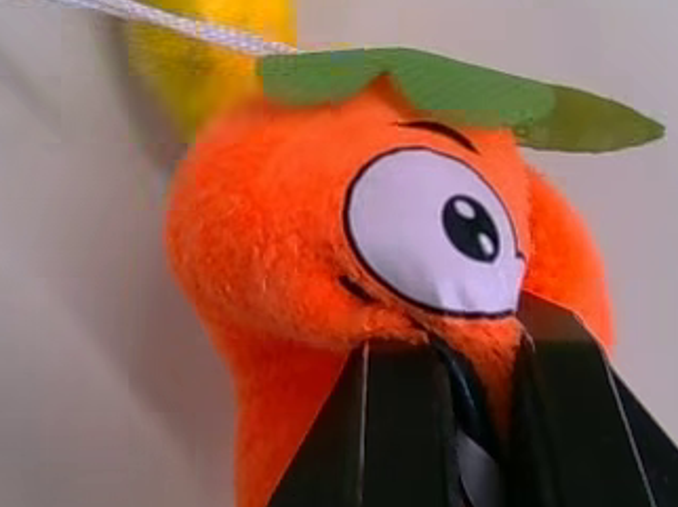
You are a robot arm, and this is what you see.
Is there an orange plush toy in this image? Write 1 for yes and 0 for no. 1
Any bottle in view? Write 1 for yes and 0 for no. 0
